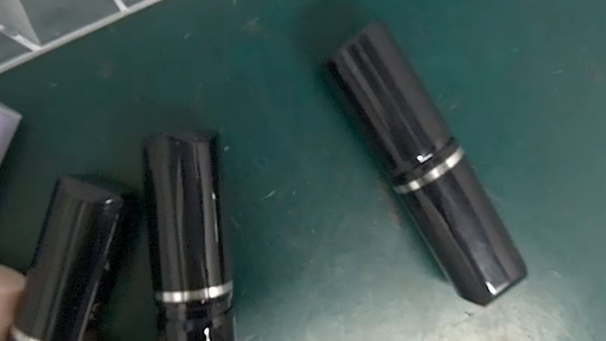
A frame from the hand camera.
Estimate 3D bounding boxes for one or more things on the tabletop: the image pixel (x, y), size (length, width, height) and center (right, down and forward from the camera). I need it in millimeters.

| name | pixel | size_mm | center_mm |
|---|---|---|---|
| black lipstick tube | [428, 170] | [72, 19, 20] | [31, 0, 137] |

